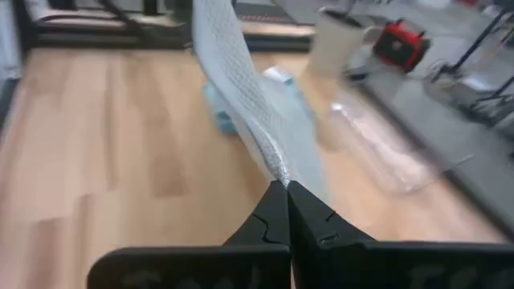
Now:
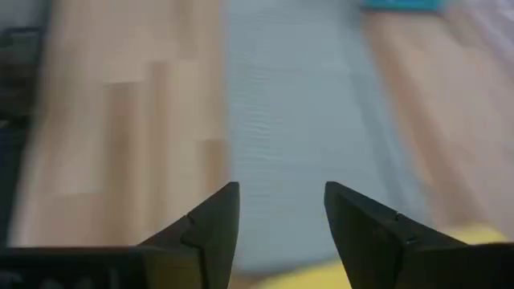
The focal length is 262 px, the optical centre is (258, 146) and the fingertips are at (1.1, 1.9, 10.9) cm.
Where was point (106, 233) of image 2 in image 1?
out of view
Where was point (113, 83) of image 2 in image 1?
[39, 219]
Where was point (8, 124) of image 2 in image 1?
out of view
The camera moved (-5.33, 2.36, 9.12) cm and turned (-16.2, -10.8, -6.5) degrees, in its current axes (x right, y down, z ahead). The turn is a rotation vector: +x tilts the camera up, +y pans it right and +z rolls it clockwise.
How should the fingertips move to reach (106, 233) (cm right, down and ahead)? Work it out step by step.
Match in image 1: out of view, so can't triangulate
Estimated depth ≈ 20.1 cm
Right of the camera ≈ -11.8 cm
Down from the camera ≈ 6.8 cm
From the fingertips = (right, down, depth) − fingertips = (-11.8, 6.8, 20.1) − (1.1, 1.9, 10.9) = (-12.9, 4.9, 9.2) cm
Would closing now pinch that exact spot? no
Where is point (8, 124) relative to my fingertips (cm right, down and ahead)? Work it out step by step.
Match in image 1: out of view, so can't triangulate
Estimated depth ≈ 21.8 cm
Right of the camera ≈ -21.1 cm
Down from the camera ≈ -1.9 cm
From the fingertips = (right, down, depth) − fingertips = (-21.1, -1.9, 21.8) − (1.1, 1.9, 10.9) = (-22.2, -3.8, 10.9) cm
Would closing now pinch that exact spot? no
